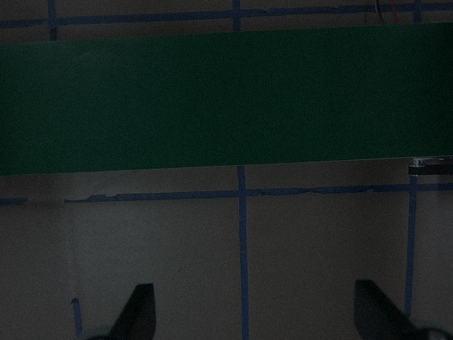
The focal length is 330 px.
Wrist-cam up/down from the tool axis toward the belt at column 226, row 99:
up
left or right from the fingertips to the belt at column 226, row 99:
left
